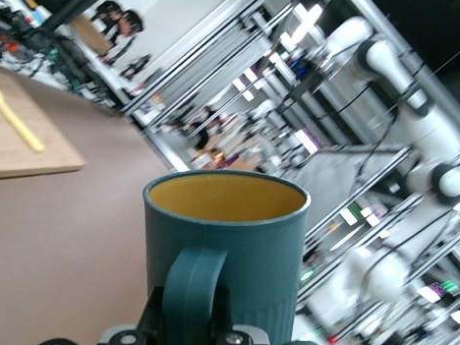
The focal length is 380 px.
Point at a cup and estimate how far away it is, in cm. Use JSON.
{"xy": [226, 229], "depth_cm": 14.7}
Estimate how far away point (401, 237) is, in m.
1.058
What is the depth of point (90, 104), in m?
1.337
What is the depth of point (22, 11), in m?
1.062
